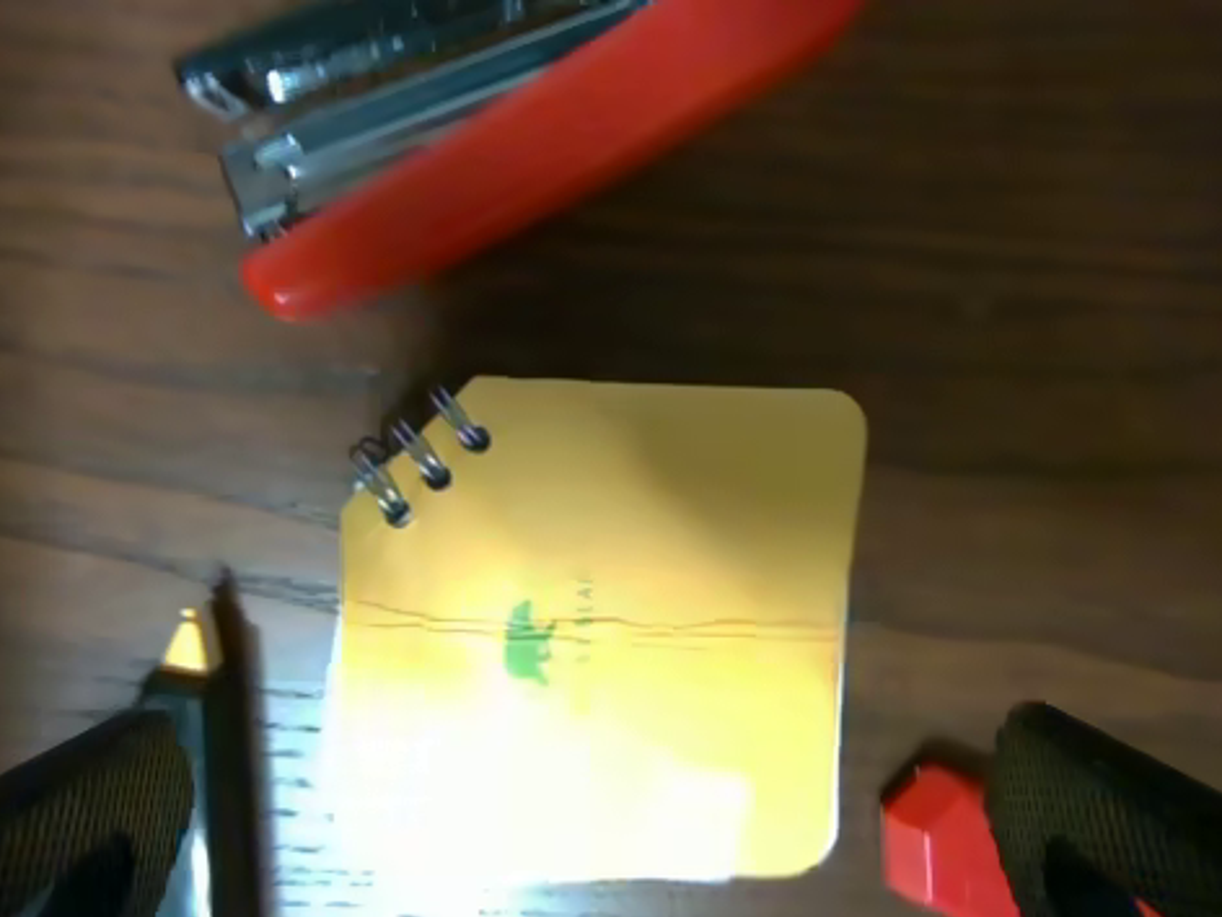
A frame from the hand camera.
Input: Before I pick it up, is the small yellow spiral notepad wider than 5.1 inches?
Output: no
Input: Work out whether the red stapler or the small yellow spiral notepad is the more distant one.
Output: the small yellow spiral notepad
